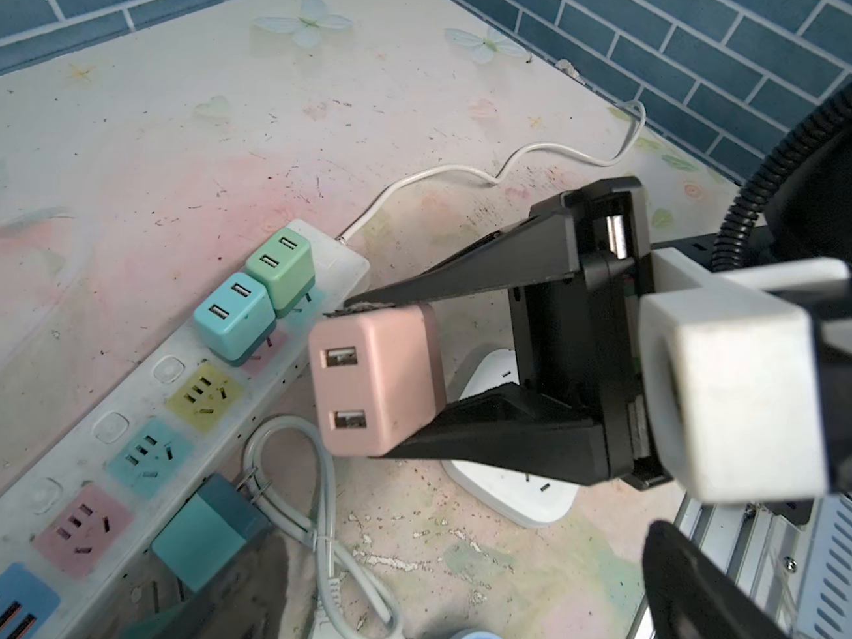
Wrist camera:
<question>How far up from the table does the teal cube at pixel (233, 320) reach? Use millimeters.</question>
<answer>Its top is 78 mm up.</answer>
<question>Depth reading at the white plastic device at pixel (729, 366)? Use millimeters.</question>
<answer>The depth is 74 mm.</answer>
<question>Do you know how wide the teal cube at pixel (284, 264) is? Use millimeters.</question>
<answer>About 38 mm.</answer>
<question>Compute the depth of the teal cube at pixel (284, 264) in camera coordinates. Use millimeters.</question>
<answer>The teal cube at pixel (284, 264) sits about 294 mm away.</answer>
